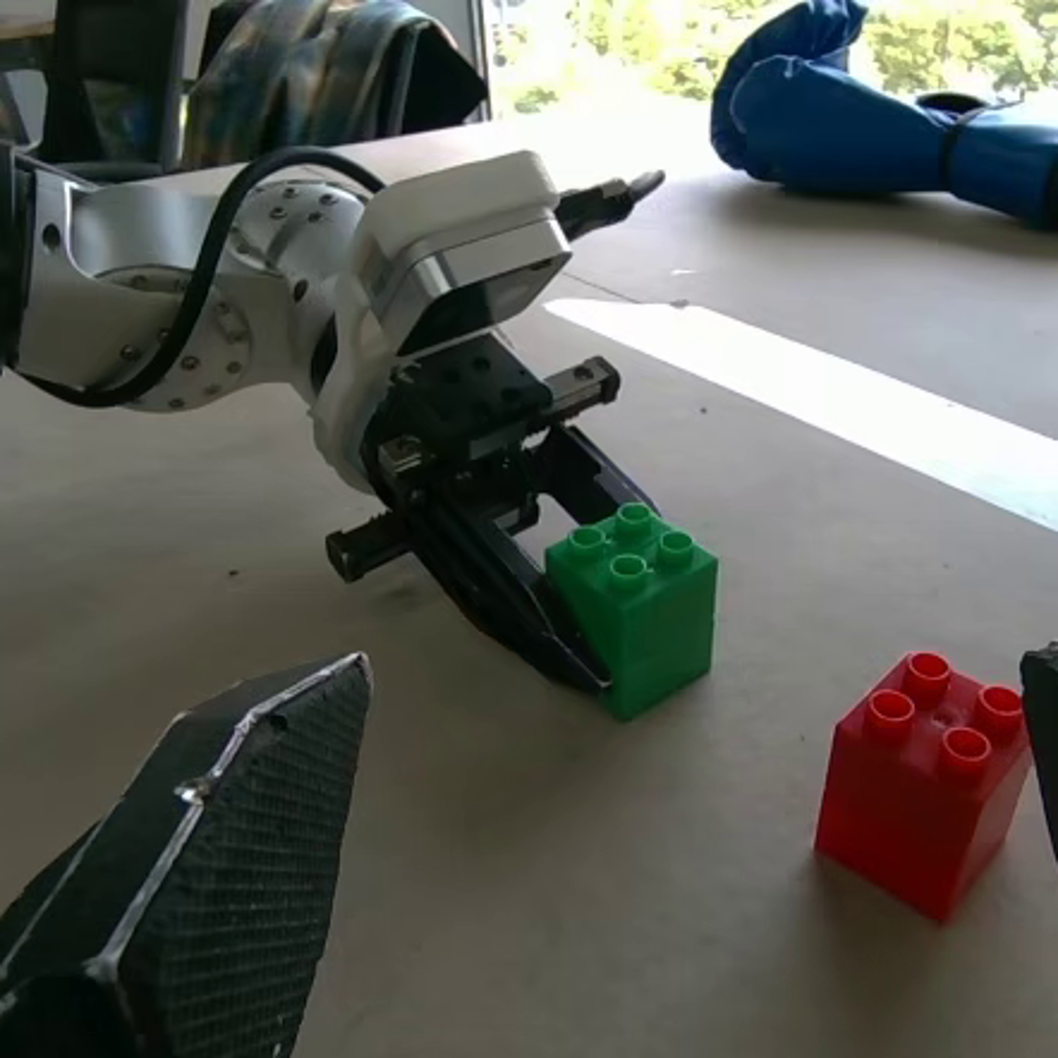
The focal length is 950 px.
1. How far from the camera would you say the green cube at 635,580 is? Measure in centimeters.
22.1 cm
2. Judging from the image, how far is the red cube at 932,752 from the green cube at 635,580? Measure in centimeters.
7.7 cm
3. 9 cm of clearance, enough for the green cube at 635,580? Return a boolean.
true
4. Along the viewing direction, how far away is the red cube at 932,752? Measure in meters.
0.179 m
